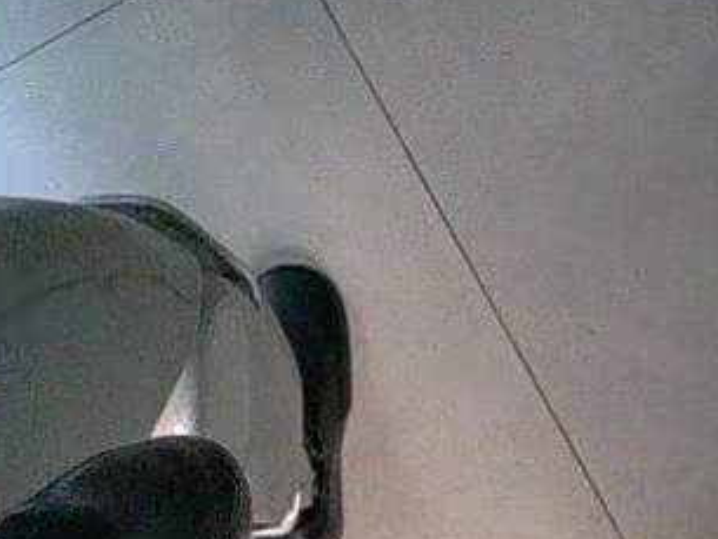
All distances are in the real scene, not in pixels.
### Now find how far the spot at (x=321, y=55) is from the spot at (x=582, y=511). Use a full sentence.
Measured in 3D, the distance from the spot at (x=582, y=511) to the spot at (x=321, y=55) is 33.2 centimetres.

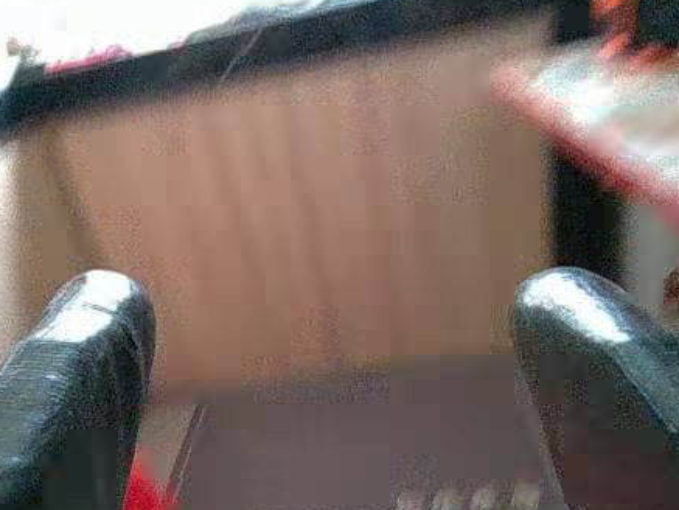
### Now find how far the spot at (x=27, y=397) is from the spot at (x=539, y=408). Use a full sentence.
Measured in 3D, the distance from the spot at (x=539, y=408) to the spot at (x=27, y=397) is 7.2 centimetres.

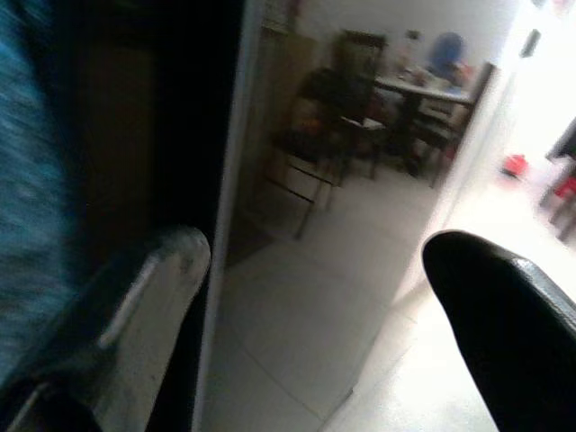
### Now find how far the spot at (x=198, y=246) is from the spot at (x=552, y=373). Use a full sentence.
Measured in 3D, the distance from the spot at (x=552, y=373) to the spot at (x=198, y=246) is 8.0 centimetres.

